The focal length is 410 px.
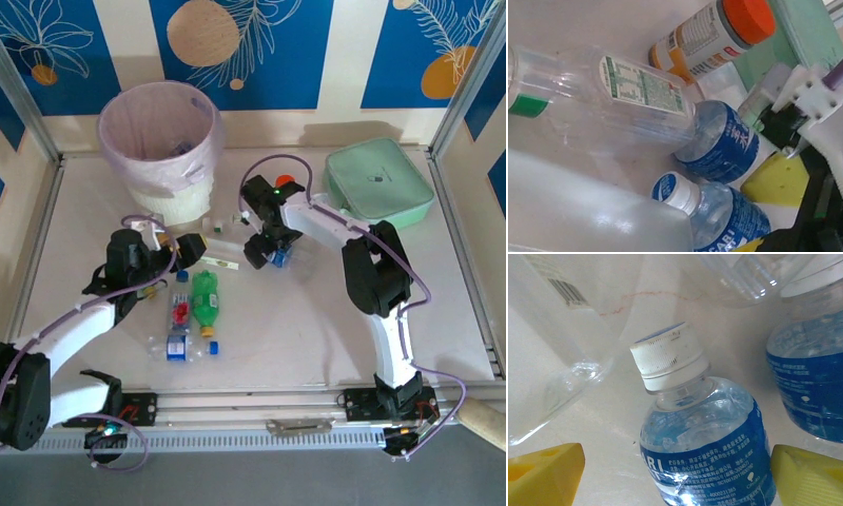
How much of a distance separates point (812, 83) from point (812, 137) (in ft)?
0.084

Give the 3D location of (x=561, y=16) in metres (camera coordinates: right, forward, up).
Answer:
(-0.091, 0.329, 0.087)

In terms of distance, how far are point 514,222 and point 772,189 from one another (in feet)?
0.664

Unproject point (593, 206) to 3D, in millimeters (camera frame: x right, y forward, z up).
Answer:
(-42, 207, -42)

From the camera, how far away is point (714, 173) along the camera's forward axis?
0.346 meters

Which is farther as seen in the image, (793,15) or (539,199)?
(793,15)

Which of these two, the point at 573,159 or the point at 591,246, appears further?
the point at 573,159

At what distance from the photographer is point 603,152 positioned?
0.981 ft

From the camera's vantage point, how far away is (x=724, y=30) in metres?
0.348

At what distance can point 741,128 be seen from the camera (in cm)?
34.2

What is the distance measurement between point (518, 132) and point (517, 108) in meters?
0.034

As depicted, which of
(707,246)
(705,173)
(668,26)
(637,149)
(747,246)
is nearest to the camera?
(747,246)

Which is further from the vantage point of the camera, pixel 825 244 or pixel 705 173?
pixel 705 173

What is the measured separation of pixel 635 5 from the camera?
1.374 feet

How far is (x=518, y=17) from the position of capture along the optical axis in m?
0.294

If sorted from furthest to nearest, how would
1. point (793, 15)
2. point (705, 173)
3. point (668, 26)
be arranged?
1. point (793, 15)
2. point (668, 26)
3. point (705, 173)

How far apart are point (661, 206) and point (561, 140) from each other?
83mm

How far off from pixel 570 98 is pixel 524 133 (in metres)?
0.047

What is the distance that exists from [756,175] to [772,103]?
4.67 inches

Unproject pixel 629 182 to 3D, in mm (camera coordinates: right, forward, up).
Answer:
(-35, 309, -43)

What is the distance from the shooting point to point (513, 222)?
16.9 centimetres

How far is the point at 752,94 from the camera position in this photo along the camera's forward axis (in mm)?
212

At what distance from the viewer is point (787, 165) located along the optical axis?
0.296 metres
